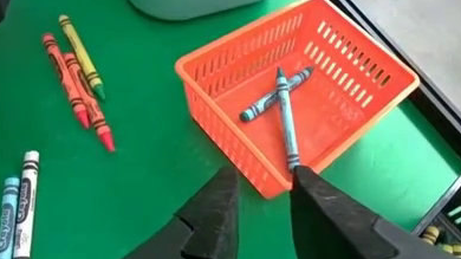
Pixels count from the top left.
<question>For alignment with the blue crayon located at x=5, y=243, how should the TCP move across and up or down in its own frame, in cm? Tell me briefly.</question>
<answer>Shift 14.2 centimeters to the left and 8.5 centimeters down.</answer>
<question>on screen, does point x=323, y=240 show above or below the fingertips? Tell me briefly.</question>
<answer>In the photo, point x=323, y=240 is below the fingertips.</answer>
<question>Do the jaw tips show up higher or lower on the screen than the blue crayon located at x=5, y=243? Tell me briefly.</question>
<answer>In the photo, the jaw tips appear higher than the blue crayon located at x=5, y=243.</answer>
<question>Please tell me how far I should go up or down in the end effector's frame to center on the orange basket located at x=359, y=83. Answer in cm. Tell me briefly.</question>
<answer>Go 2.8 centimeters down.</answer>
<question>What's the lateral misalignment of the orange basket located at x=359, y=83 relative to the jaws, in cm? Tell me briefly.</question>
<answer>Looks like 9.4 centimeters to the right.</answer>
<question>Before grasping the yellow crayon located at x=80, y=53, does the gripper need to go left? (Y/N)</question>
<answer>Y</answer>
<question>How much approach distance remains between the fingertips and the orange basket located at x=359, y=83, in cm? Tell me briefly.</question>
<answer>I'd say 21.9 centimeters.</answer>
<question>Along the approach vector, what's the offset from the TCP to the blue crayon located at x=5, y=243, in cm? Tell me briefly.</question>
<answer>8.3 centimeters more.</answer>
